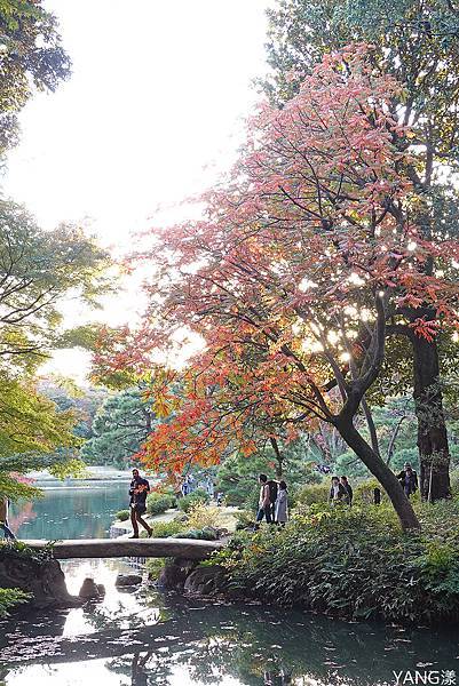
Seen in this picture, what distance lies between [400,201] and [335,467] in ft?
49.7

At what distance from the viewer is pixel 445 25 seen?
843cm

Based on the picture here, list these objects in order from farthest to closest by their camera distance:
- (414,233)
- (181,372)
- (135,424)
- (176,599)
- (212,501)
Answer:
1. (135,424)
2. (212,501)
3. (176,599)
4. (181,372)
5. (414,233)

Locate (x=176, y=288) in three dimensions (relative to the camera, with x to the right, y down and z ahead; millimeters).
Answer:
(-606, -626, 7387)

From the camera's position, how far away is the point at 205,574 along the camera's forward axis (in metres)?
10.3

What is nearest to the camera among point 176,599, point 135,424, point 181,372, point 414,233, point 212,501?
point 414,233

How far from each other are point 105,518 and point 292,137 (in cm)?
2086

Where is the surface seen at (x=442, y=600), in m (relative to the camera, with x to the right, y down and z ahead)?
(2.39, 2.90, 7.20)

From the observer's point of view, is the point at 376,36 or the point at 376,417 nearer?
the point at 376,36

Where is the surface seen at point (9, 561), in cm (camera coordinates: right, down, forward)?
(-332, 331, 968)

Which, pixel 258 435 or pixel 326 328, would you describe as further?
pixel 258 435

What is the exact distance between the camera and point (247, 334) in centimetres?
868

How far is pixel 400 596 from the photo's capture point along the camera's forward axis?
24.5 ft

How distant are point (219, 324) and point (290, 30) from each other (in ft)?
22.7

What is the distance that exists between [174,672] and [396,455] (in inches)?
639

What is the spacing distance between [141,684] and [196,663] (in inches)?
31.3

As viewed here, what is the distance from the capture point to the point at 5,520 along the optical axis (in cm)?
1087

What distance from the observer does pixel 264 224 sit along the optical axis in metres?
6.78

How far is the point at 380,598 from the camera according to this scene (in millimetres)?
7672

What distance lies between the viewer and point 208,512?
14.9 metres

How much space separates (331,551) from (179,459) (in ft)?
8.33

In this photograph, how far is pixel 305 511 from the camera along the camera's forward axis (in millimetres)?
11008

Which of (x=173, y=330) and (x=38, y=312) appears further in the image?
(x=38, y=312)
